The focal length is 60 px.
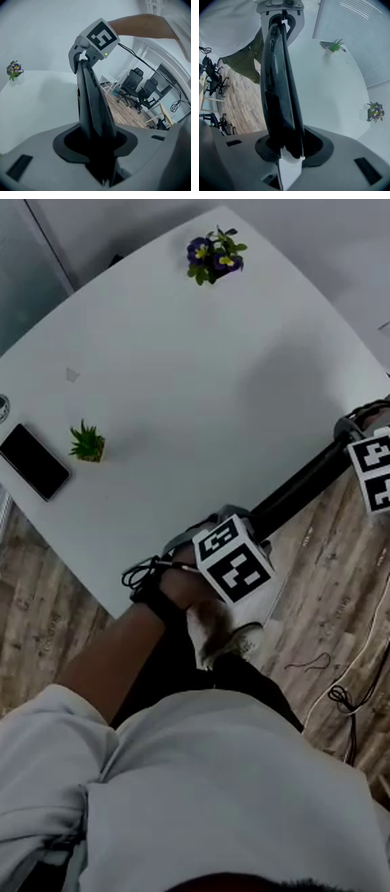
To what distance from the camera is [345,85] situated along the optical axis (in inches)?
9.04

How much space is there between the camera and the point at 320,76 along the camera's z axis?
241 millimetres

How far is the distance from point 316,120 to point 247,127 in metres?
1.466

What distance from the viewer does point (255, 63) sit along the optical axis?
113.6 centimetres

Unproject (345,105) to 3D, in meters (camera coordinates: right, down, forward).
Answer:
(0.246, 0.047, 0.212)

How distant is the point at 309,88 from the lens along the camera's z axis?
9.16 inches

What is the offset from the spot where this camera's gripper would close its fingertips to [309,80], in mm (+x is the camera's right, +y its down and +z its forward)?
(69, -123, 135)

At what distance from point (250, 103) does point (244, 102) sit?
210mm

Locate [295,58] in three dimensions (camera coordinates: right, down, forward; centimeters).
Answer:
(0.4, -19.2, 26.5)

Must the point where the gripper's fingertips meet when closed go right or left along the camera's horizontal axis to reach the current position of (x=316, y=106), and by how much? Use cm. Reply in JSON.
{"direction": "right", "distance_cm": 9.7}

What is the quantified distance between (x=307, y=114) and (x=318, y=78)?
16.6 centimetres

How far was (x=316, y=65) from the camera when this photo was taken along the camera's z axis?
25.3cm

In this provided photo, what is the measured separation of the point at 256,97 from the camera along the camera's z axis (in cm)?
104.0

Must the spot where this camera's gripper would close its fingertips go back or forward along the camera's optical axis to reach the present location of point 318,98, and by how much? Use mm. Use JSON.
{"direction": "forward", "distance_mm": 119}

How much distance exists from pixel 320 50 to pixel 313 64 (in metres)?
0.137

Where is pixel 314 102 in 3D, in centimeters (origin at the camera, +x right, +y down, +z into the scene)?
(8.2, 2.7, 22.2)

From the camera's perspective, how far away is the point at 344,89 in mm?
226

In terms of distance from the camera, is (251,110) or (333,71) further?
(251,110)

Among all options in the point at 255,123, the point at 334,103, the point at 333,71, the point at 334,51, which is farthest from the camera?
the point at 255,123

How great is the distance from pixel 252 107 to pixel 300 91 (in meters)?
1.217

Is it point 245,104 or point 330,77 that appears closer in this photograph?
point 330,77

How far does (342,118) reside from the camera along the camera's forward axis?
20.2 cm

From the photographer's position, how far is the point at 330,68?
24.8 centimetres

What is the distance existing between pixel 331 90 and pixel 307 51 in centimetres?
25.4

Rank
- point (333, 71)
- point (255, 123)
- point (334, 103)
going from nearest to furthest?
point (334, 103) < point (333, 71) < point (255, 123)

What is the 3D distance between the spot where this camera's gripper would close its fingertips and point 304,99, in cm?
13.6

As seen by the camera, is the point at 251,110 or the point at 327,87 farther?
the point at 251,110
